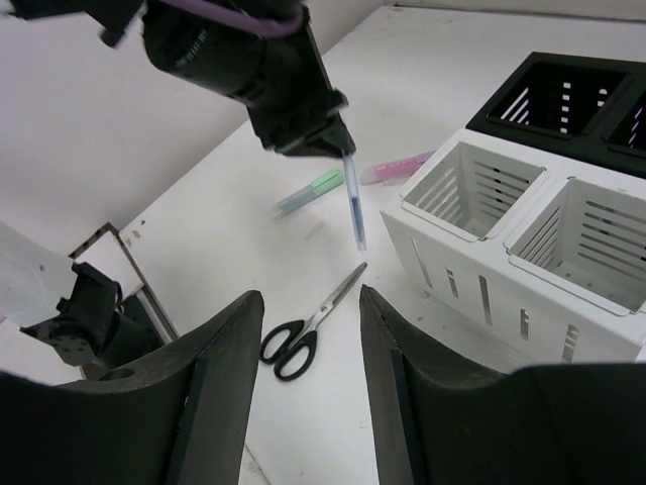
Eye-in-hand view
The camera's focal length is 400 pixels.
<question>Is the pink highlighter at pixel 394,172 less than 18 cm away from the gripper tips or not?
[1] No [2] Yes</question>
<answer>[1]</answer>
<question>Would the gripper still be short of the black-handled scissors after advancing 20 cm in the direction it points?
[1] No [2] Yes</question>
<answer>[1]</answer>
<question>How far is it, along the gripper's heading, from the fingertips to the green highlighter at pixel 330,179?
[1] 33.7 cm [2] 73.4 cm</question>
<answer>[1]</answer>
<question>The green highlighter at pixel 330,179 right of the gripper?
[1] No [2] Yes</question>
<answer>[2]</answer>
